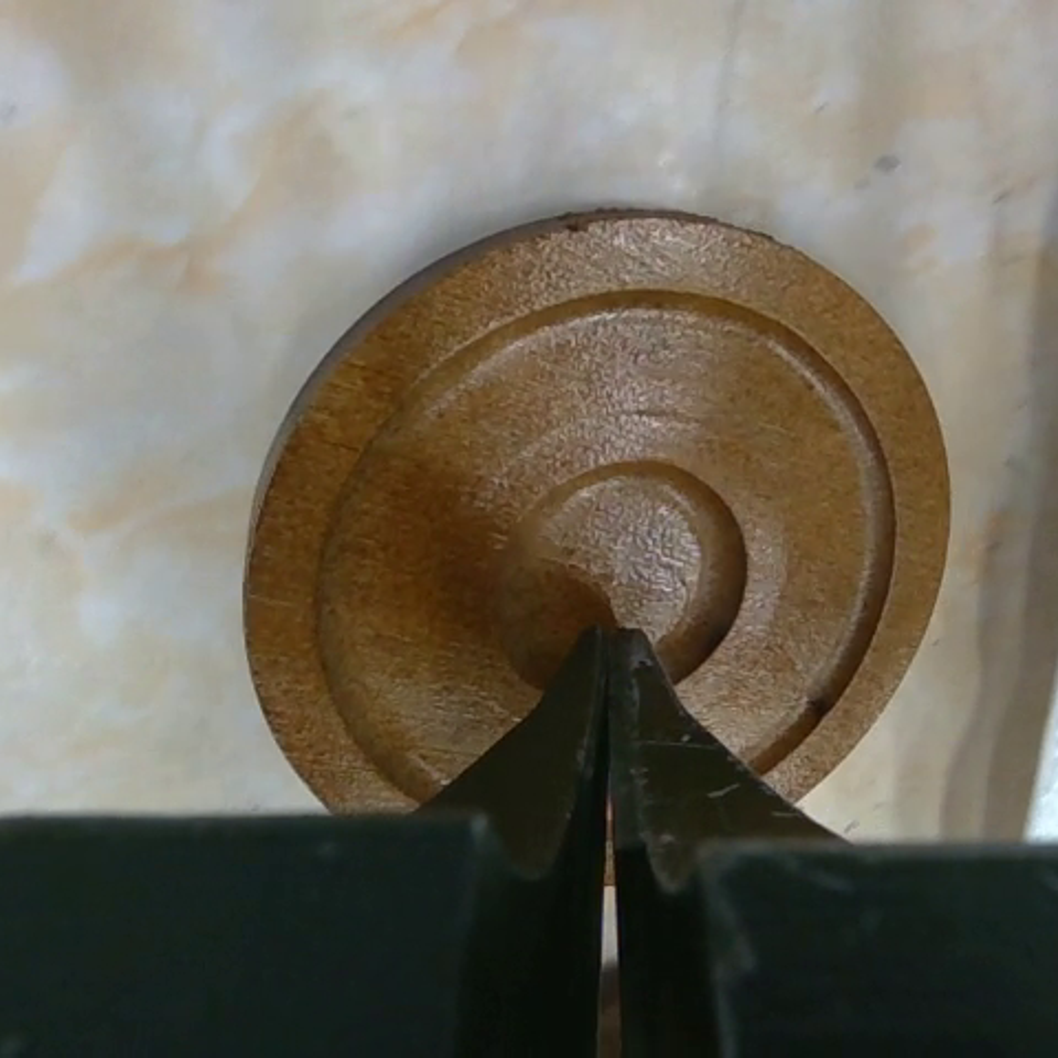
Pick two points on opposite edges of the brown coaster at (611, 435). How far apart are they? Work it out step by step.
True size ≈ 10.4 cm
Edge pixels: (254, 516), (948, 498)
Apparent size = √((948 - 254)² + (516 - 498)²) = 694 px
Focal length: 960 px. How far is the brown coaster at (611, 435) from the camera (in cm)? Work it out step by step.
Distance from the camera = focal length · true size / apparent size = 960 · 10.4 / 694 = 14.4 cm
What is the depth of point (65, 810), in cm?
14.4
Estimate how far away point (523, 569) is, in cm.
14.0
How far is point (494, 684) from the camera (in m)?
0.145
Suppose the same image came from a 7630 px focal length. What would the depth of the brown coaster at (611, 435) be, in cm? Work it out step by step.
Distance from the camera = focal length · true size / apparent size = 7630 · 10.4 / 694 = 114.3 cm
